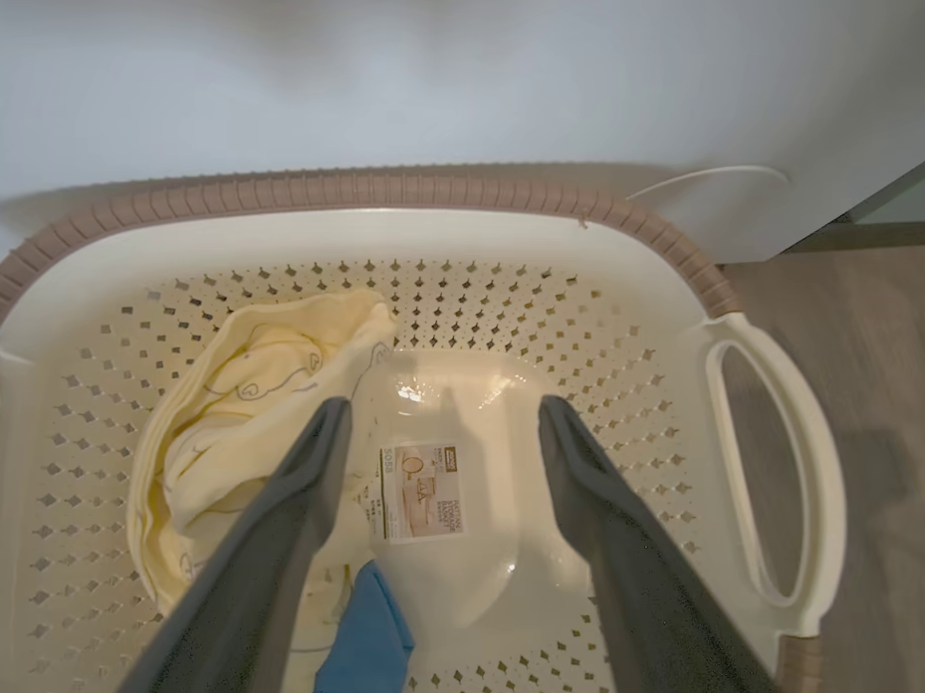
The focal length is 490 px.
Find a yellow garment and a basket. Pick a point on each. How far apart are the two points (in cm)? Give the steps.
Yellow garment: pixel (288, 355), depth ≈ 24.2 cm
Basket: pixel (536, 278), depth ≈ 24.0 cm
Offset in the image plane ≈ 12.9 cm
Depth offset = 24.2 - 24.0 = 0.2 cm
Straight-line distance = √(offset in the image plane² + depth offset²) = √(12.9² + 0.2²) = 12.9 cm
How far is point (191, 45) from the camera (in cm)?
13.2
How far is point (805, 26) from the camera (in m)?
0.141
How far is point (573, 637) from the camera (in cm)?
24.9
